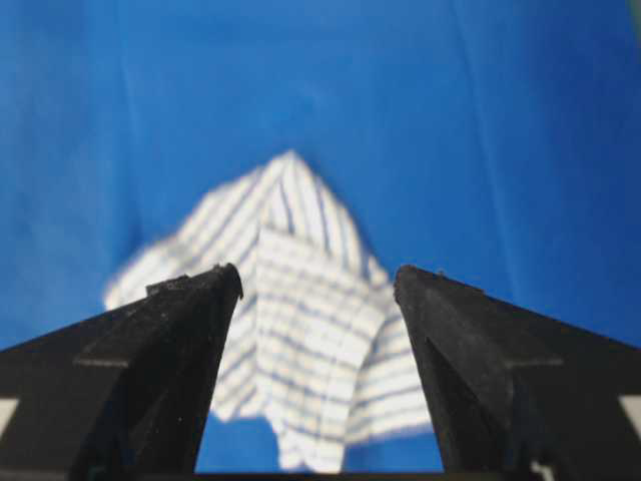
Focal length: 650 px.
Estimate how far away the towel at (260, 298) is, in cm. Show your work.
True span ≈ 21.5 cm
Opposite edges: (189, 217), (383, 438)
Span in the image = √((383 − 189)² + (438 − 217)²) = 294 px
Distance from the camera = focal length × true span / span in the image = 650 × 21.5 / 294 = 47.5 cm
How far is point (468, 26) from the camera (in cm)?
54.4
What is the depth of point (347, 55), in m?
0.531
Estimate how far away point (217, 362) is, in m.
0.137
